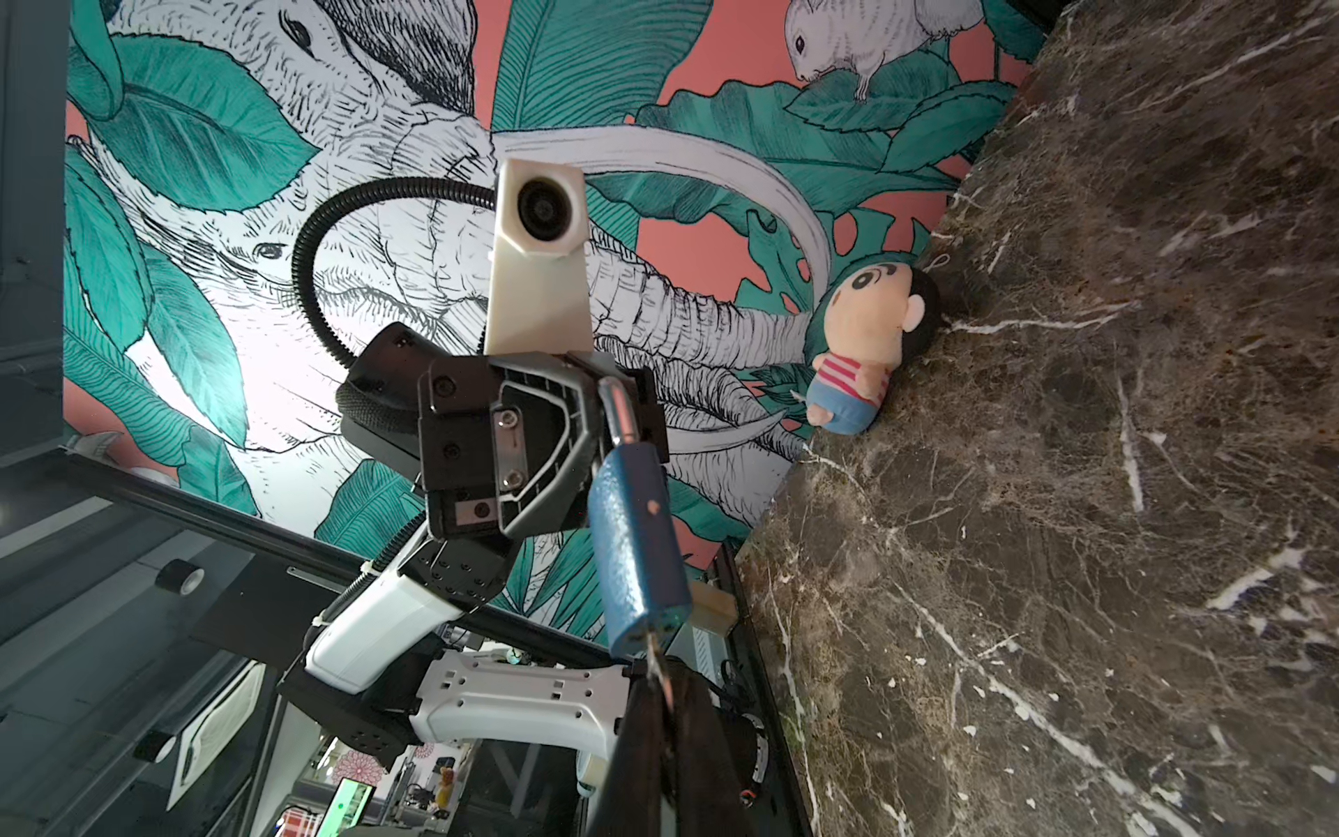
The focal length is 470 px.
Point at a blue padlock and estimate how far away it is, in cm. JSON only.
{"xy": [639, 562], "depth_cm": 9.4}
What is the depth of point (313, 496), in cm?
69.9
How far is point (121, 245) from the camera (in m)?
0.567
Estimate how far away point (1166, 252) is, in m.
0.301
